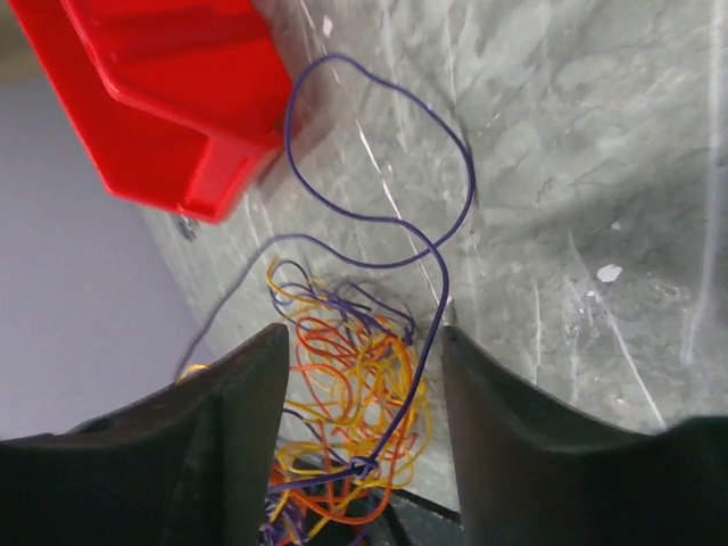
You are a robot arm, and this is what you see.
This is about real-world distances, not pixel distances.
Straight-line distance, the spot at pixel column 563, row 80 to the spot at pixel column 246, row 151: 5.5 in.
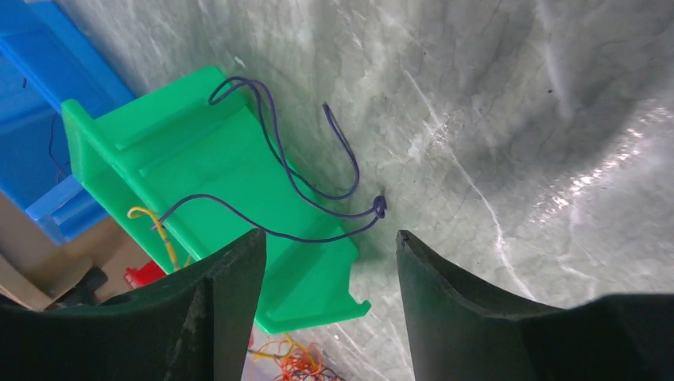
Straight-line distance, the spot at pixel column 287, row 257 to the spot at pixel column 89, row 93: 8.3 in.
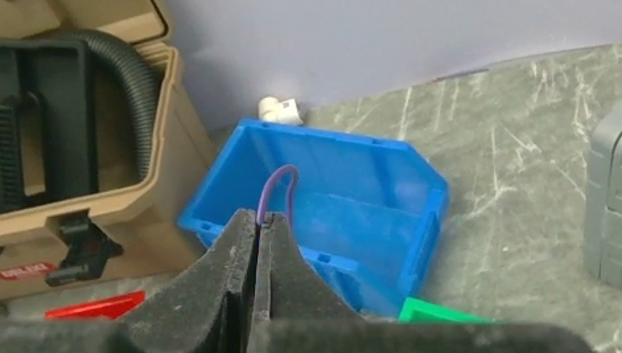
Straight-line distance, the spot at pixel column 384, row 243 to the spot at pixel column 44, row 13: 19.4 in.
